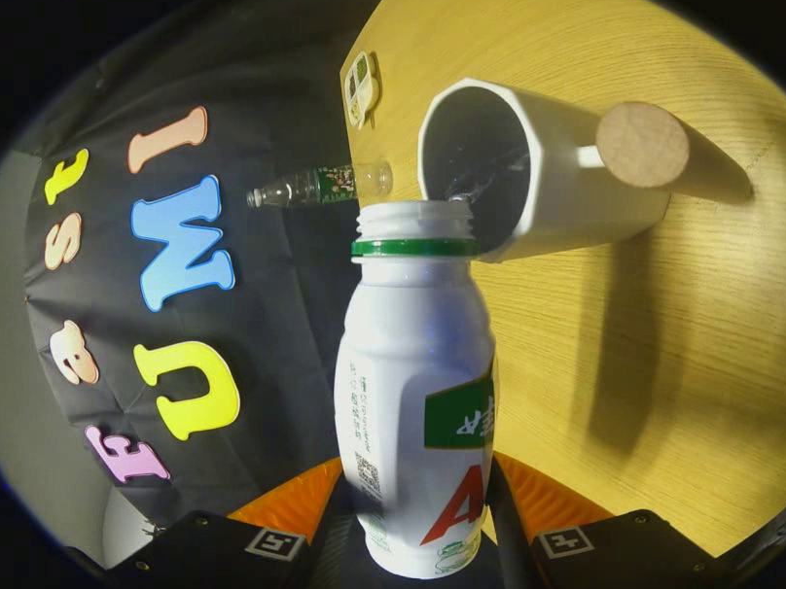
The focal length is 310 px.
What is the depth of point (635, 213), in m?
0.105
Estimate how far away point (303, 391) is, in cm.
78.0
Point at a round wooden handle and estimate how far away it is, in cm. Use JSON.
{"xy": [658, 154], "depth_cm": 3.9}
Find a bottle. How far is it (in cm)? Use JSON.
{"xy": [415, 385], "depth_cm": 8.3}
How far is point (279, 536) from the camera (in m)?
0.062
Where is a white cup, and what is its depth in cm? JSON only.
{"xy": [537, 222], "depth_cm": 8.6}
